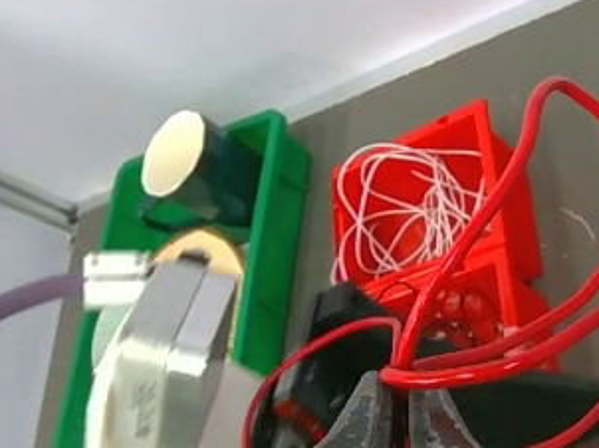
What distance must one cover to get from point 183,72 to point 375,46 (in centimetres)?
20.2

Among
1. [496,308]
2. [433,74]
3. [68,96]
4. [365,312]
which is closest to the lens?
[365,312]

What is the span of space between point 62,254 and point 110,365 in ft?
3.07

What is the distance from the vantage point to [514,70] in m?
0.64

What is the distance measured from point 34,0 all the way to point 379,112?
12.87 inches

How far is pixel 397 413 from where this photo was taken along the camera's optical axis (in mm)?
120

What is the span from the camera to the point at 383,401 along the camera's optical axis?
12.2cm

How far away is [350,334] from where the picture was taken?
27.6 centimetres

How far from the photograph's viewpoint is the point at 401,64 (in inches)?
29.54

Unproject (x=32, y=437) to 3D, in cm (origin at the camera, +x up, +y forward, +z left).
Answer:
(-26.0, 98.3, 31.9)

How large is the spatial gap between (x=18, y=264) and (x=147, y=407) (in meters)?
0.90

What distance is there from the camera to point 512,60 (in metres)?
0.65

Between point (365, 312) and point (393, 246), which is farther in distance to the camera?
point (393, 246)

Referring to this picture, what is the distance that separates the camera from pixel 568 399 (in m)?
0.28

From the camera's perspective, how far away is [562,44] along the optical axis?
0.62m

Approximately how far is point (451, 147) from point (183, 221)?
0.30 metres

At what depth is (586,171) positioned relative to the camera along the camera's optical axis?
55.7 centimetres

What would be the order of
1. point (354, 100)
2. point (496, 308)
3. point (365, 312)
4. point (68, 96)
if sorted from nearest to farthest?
point (365, 312) → point (496, 308) → point (354, 100) → point (68, 96)

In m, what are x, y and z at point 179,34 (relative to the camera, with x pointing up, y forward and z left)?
(0.179, 0.781, 0.110)

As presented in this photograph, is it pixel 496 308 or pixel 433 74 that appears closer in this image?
pixel 496 308

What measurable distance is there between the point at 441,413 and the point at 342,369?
16.3 cm

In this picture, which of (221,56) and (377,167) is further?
(221,56)

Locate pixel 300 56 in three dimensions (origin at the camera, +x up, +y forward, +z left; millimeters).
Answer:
(164, 788, -4)
